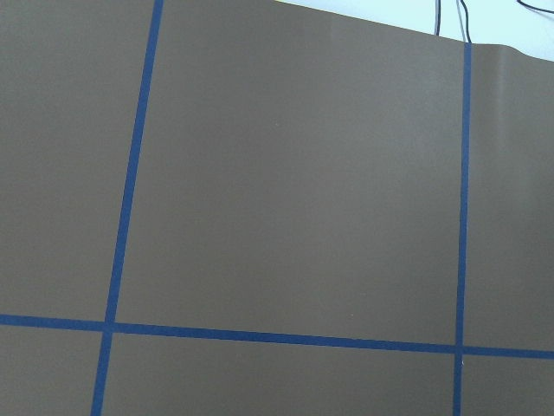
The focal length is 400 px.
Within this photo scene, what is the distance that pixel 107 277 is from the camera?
42.2 centimetres

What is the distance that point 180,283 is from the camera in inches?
17.14

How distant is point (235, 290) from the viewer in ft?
1.462

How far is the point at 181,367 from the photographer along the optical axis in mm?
427

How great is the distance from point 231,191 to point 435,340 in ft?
0.992

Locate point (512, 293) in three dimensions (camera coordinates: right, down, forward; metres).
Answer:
(0.299, 0.106, 0.510)

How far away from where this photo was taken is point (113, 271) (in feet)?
1.391

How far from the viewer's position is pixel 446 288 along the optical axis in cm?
49.4

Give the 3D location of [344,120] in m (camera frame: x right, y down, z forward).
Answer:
(0.083, -0.110, 0.493)

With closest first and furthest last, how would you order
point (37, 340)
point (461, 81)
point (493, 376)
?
point (37, 340) < point (493, 376) < point (461, 81)

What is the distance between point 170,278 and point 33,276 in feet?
0.448

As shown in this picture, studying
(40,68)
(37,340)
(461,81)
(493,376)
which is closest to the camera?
(37,340)

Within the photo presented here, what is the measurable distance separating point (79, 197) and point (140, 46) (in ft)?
0.600

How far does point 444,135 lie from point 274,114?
8.75 inches

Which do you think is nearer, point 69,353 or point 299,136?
point 69,353

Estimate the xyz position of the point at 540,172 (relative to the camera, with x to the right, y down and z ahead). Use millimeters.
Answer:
(354, -49, 538)

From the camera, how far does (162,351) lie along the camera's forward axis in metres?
0.425

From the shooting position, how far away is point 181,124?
1.490 ft

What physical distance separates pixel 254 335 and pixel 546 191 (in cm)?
42.9

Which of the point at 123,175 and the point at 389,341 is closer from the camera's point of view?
the point at 123,175

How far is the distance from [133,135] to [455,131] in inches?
15.65

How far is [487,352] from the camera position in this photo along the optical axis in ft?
1.624

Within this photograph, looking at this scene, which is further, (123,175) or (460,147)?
(460,147)
